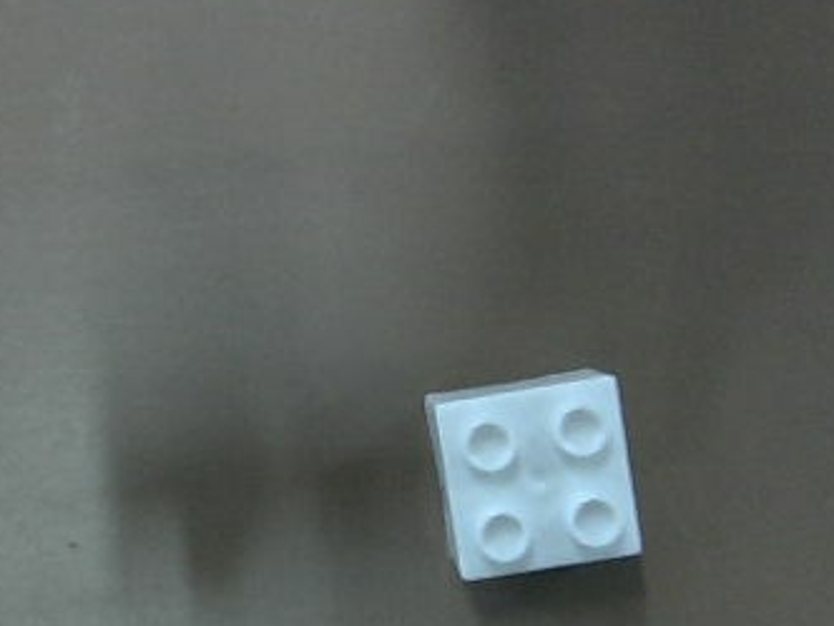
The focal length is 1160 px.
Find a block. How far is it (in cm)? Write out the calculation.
Location: (531, 453)
Edge pixels: (444, 489), (628, 459)
Apparent size = √((628 - 444)² + (489 - 459)²) = 186 px
True size ≈ 3.1 cm
Distance from the camera = focal length · true size / apparent size = 1160 · 3.1 / 186 = 19.3 cm
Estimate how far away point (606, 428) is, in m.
0.196
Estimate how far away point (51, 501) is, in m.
0.221
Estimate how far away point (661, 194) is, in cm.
21.0
